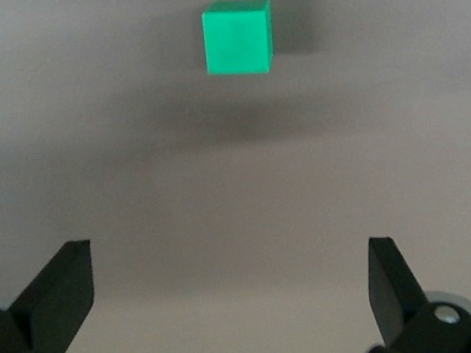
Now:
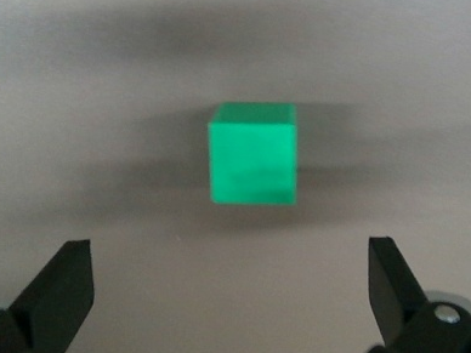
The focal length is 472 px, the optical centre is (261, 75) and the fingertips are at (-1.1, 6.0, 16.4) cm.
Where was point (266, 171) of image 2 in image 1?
[247, 47]
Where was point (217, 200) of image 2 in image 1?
[211, 72]
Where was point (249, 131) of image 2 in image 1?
[233, 17]
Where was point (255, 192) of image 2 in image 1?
[239, 63]
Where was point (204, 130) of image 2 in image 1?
[200, 19]
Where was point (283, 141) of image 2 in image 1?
[259, 24]
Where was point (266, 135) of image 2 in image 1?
[246, 20]
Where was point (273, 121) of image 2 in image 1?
[252, 10]
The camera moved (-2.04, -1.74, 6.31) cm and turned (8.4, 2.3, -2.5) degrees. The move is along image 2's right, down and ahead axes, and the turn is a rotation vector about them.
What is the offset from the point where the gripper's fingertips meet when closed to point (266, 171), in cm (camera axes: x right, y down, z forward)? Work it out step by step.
Same point in image 1: (247, 47)
Lens distortion: small
Corrected for the turn = (247, 47) rotated by (-8.4, -2.3, 2.5) degrees = (228, 115)
Shift in y = 115 − 171 = -56 px
Pixels from centre = 115 − 75 = 40 px
Depth = (focal length × move down − pixels from centre × move ahead) ÷ shift = (472 × (-1.74) − 40 × 6.31) ÷ (-56) = (-821.28 − 252.4) ÷ (-56) = -1073.68 ÷ (-56) = 19.2 cm
Right of the camera = (x − centre x) × depth ÷ focal length = (266 − 261) × 19.2 ÷ 472 = 0.2 cm
Down from the camera = (y − centre y) × depth ÷ focal length = (171 − 75) × 19.2 ÷ 472 = 3.9 cm
Offset = (right, down, depth) − fingertips = (0.2, 3.9, 19.2) − (-1.1, 6.0, 16.4) = (1.3, -2.1, 2.8) cm
Between the fingers? no
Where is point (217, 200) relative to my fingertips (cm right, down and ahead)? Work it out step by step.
Same point in image 1: (211, 72)
Lens distortion: small
Corrected for the turn = (211, 72) rotated by (-8.4, -2.3, 2.5) degrees = (190, 139)
Shift in y = 139 − 200 = -61 px
Pixels from centre = 139 − 75 = 64 px
Depth = (focal length × move down − pixels from centre × move ahead) ÷ shift = (472 × (-1.74) − 64 × 6.31) ÷ (-61) = (-821.28 − 403.84) ÷ (-61) = -1225.12 ÷ (-61) = 20.1 cm
Right of the camera = (x − centre x) × depth ÷ focal length = (217 − 261) × 20.1 ÷ 472 = -1.9 cm
Down from the camera = (y − centre y) × depth ÷ focal length = (200 − 75) × 20.1 ÷ 472 = 5.3 cm
Offset = (right, down, depth) − fingertips = (-1.9, 5.3, 20.1) − (-1.1, 6.0, 16.4) = (-0.8, -0.7, 3.7) cm
Between the fingers? no
